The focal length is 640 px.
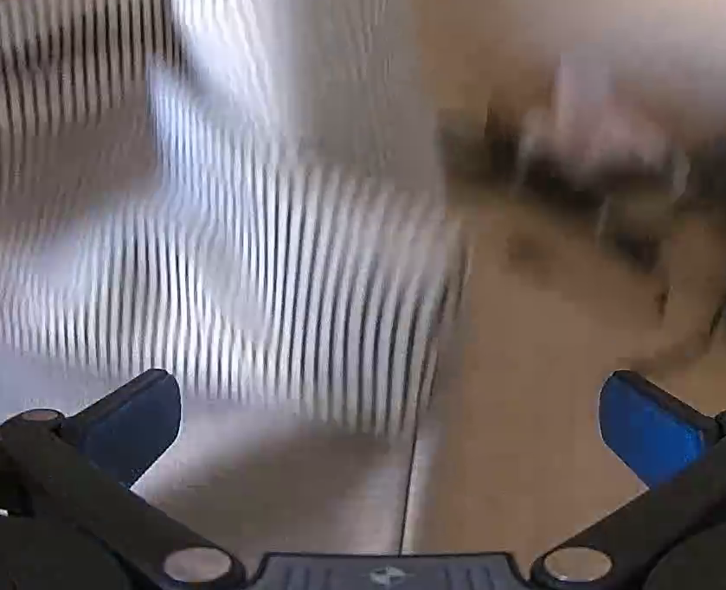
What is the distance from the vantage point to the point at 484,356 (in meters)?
0.23

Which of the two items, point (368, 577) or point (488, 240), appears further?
point (488, 240)

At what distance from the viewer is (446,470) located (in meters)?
0.20

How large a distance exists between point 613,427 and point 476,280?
13.1cm

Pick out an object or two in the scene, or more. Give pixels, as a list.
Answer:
- garment [105, 157]

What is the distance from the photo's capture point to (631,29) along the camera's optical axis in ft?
0.93

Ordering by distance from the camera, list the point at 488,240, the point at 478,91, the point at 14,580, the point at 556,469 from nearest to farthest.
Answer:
1. the point at 14,580
2. the point at 556,469
3. the point at 488,240
4. the point at 478,91

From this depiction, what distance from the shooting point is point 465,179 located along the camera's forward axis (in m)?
0.30

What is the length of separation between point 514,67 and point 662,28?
81 millimetres

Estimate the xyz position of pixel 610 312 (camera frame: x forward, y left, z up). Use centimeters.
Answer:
(25.3, -10.1, -0.9)

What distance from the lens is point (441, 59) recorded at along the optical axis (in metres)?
0.31

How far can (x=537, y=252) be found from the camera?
27.2 centimetres

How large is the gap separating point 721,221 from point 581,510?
0.632 ft

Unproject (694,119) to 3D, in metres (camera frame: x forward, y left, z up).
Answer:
(0.307, -0.179, 0.091)

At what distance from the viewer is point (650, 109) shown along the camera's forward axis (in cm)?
30.9

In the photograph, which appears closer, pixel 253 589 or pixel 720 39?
pixel 253 589

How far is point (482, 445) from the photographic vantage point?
0.672 feet
